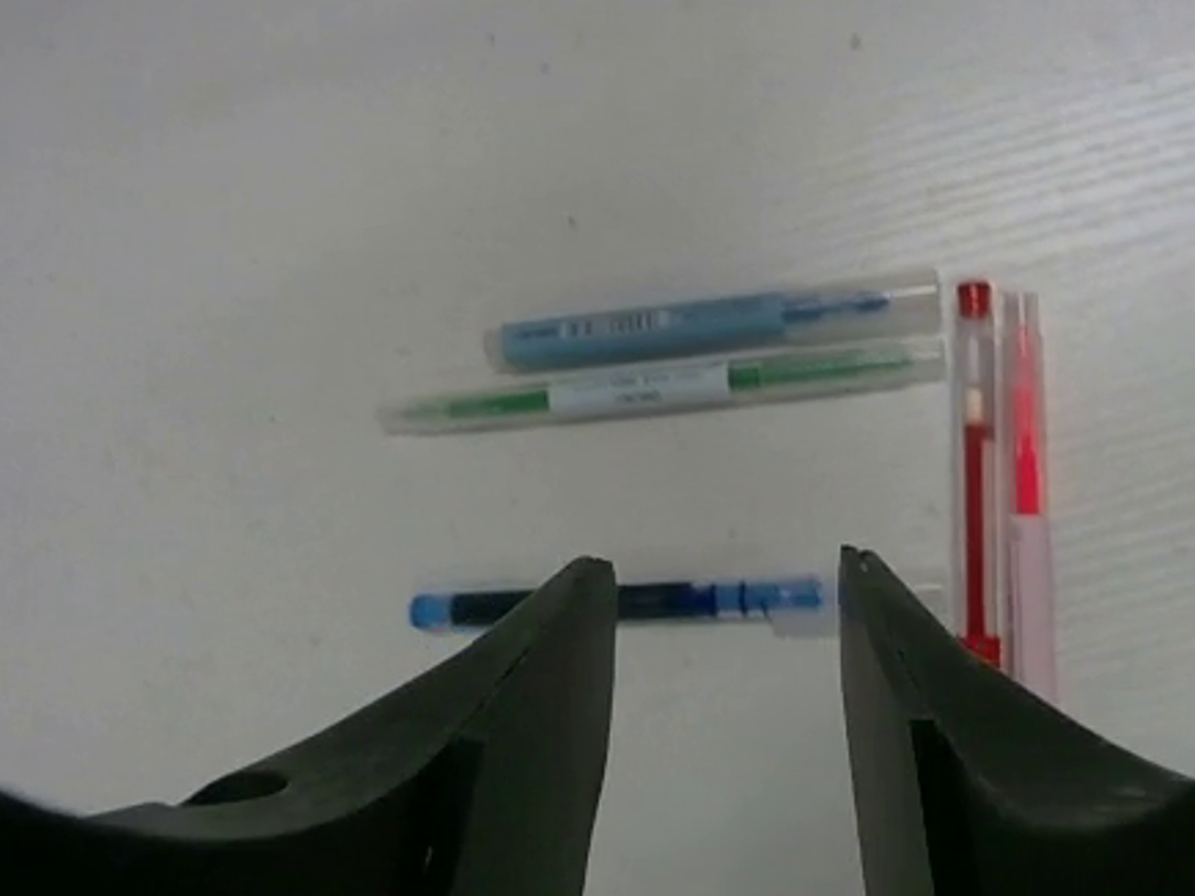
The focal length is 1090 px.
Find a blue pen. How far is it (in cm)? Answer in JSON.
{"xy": [883, 306], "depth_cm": 26.3}
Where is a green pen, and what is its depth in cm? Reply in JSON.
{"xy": [828, 372], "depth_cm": 26.5}
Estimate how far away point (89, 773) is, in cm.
31.6
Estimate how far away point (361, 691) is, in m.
0.297
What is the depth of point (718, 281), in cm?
27.9
